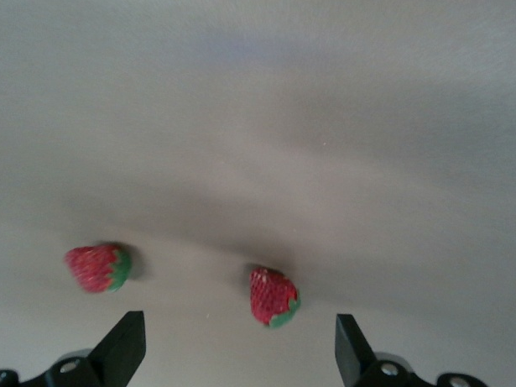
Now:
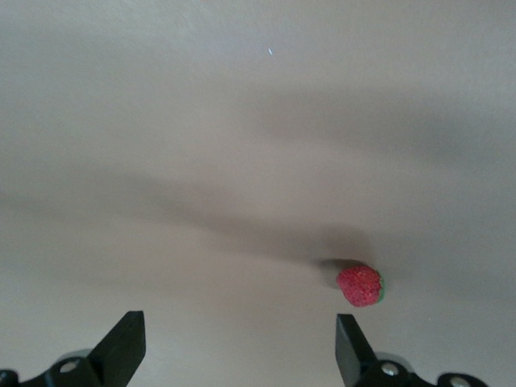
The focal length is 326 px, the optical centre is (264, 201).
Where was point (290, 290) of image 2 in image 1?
[50, 270]
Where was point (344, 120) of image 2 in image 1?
[43, 64]
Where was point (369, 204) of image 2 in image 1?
[102, 173]
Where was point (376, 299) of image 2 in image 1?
[105, 287]
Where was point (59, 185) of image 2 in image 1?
out of view
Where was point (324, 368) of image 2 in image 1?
hidden
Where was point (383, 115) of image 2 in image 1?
[86, 59]
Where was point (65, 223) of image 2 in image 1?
out of view
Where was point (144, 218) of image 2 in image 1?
out of view
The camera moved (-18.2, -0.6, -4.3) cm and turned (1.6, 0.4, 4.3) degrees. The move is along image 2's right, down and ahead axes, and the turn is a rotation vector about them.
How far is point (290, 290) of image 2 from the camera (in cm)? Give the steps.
Match in image 1: (50, 270)
Lens distortion: small
Without the rotation = (50, 270) rotated by (-1.6, -0.4, -4.3) degrees = (51, 296)
Parallax in x = 51 - 290 = -239 px
Pixels from centre = 51 - 264 = -213 px
Depth = (focal length * move right - pixels from centre * move ahead) / parallax = (326 * (-18.2) - (-213) * (-4.3)) / (-239) = (-5933.2 - 915.9) / (-239) = -6849.1 / (-239) = 28.7 cm
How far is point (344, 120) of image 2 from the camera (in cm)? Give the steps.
Match in image 1: (43, 64)
Lens distortion: small
Without the rotation = (43, 64) rotated by (-1.6, -0.4, -4.3) degrees = (33, 91)
Parallax in x = 33 - 344 = -311 px
Pixels from centre = 33 - 264 = -231 px
Depth = (focal length * move right - pixels from centre * move ahead) / parallax = (326 * (-18.2) - (-231) * (-4.3)) / (-311) = (-5933.2 - 993.3) / (-311) = -6926.5 / (-311) = 22.3 cm
